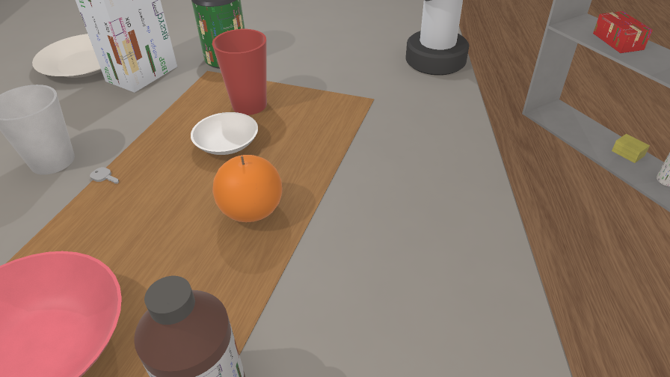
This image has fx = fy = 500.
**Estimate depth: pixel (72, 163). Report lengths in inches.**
~25.5 inches

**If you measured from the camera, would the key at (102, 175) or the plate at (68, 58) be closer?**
The key

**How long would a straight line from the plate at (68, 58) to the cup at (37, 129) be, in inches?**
~12.7 inches

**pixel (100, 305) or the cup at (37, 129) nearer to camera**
Pixel (100, 305)

